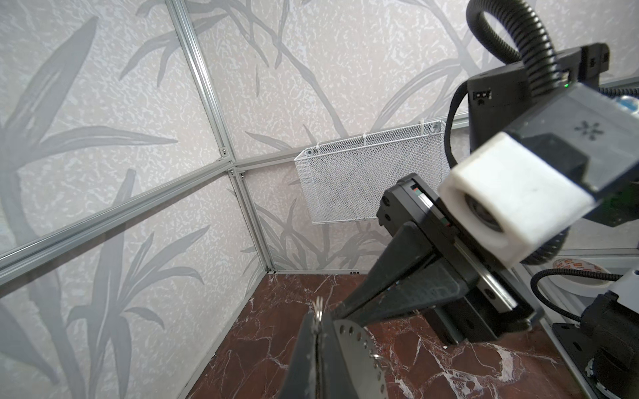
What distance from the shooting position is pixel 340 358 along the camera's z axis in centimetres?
6.9

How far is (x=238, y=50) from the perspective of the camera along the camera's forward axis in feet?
1.99

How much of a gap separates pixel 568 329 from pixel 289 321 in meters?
0.57

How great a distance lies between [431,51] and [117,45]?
0.67m

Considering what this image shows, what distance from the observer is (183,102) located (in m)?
0.60

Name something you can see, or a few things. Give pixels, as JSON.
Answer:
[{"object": "small split ring", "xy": [317, 308]}, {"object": "tape roll", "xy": [581, 276]}]

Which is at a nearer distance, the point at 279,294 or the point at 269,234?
the point at 279,294

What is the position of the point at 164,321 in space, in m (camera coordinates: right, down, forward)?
(-0.347, 0.254, 0.499)

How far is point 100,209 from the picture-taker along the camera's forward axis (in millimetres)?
412

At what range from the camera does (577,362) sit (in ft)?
1.21

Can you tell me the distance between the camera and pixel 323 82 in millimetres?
582

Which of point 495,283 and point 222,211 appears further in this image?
point 222,211

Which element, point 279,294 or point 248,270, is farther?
point 248,270

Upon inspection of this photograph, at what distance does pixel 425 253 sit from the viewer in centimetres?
13.3

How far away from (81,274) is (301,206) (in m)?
0.51

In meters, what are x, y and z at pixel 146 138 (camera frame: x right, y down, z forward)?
(-0.390, -0.129, 0.501)

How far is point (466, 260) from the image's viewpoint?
13.0cm

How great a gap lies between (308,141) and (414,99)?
0.953ft
